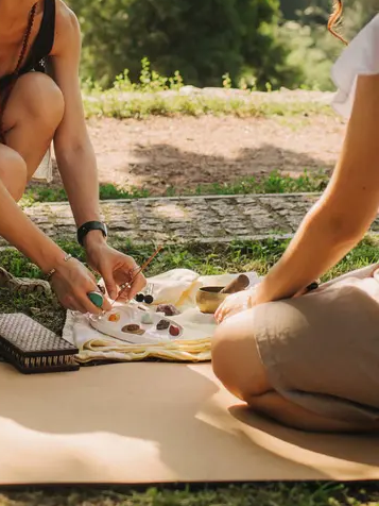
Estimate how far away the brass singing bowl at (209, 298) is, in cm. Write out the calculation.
Endpoints: (195, 295), (226, 295)
Real span ≈ 11.3 cm
Span in pixels = 226 − 195 = 31 px
Focal length ≈ 990 px
Depth = focal length × real span / span in pixels = 990 × 11.3 / 31 = 360.9 cm
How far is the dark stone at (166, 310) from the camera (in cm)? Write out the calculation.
Endpoints: (155, 309), (179, 311)
Real span ≈ 8.8 cm
Span in pixels = √((179 − 155)² + (311 − 309)²) = 24 px
Depth = focal length × real span / span in pixels = 990 × 8.8 / 24 = 363.0 cm
